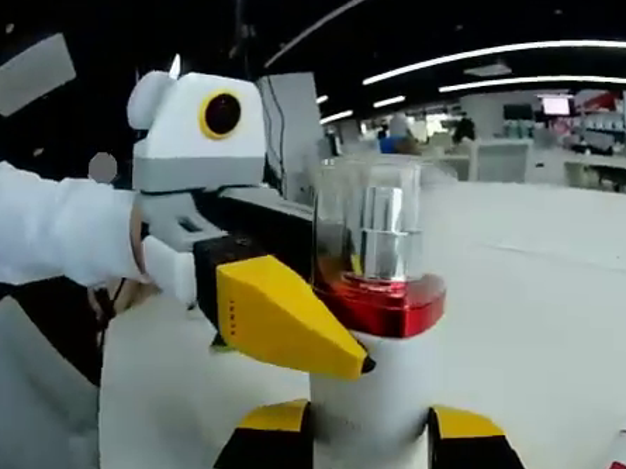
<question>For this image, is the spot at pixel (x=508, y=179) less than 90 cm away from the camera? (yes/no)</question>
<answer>No.</answer>
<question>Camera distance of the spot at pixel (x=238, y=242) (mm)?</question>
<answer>Close to 105 mm.</answer>
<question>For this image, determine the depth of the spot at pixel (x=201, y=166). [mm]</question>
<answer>Close to 150 mm.</answer>
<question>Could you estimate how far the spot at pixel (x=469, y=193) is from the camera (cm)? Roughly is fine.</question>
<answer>The spot at pixel (x=469, y=193) sits about 80 cm away.</answer>
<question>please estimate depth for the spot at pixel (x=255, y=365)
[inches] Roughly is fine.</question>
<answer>11 in.</answer>
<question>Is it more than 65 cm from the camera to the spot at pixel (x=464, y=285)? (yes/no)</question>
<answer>No.</answer>
